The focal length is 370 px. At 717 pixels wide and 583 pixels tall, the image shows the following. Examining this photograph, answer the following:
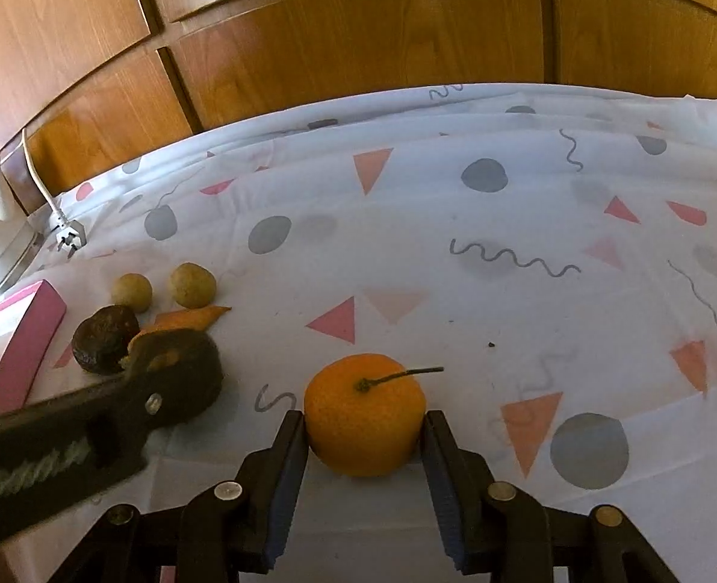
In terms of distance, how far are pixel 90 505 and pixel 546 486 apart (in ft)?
0.615

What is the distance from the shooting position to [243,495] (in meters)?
0.072

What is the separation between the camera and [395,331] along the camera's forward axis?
0.157 metres

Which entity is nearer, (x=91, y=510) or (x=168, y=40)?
(x=91, y=510)

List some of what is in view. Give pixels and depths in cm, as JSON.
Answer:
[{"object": "orange", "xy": [366, 414], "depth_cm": 10.1}, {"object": "white tablecloth", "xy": [552, 323], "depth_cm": 14.2}]

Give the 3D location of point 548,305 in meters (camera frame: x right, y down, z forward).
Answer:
(0.084, 0.005, 0.149)

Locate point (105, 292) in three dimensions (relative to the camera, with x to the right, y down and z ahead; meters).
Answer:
(-0.182, -0.003, 0.221)

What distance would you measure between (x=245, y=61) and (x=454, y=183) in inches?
10.26

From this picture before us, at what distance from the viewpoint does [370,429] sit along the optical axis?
0.329 feet

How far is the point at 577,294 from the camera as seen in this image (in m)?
0.150

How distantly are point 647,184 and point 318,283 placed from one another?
0.235 metres

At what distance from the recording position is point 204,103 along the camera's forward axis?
345 millimetres

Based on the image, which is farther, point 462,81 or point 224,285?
point 462,81

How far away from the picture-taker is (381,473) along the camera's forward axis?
0.105 m

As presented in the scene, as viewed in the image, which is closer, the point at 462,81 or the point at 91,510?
the point at 91,510

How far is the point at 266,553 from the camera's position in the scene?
5.9 cm

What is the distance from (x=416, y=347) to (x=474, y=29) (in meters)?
0.323

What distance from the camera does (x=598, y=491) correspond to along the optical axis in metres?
0.090
